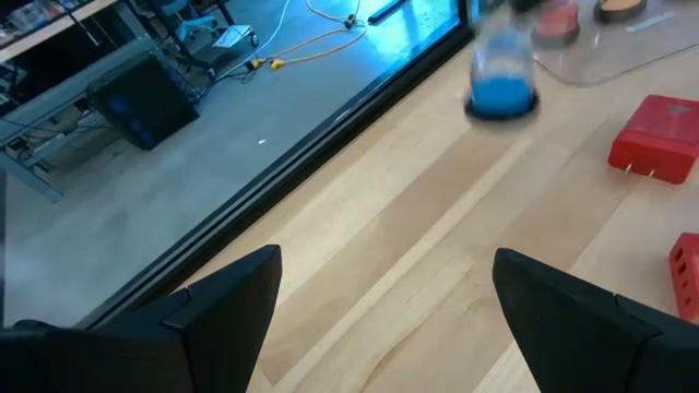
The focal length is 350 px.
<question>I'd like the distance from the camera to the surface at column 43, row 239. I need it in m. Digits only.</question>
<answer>2.1</answer>
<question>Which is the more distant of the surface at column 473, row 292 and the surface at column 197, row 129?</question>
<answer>surface at column 197, row 129</answer>
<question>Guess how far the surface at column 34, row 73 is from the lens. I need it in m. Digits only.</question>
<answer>2.2</answer>
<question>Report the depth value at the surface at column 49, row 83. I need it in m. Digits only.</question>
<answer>2.3</answer>
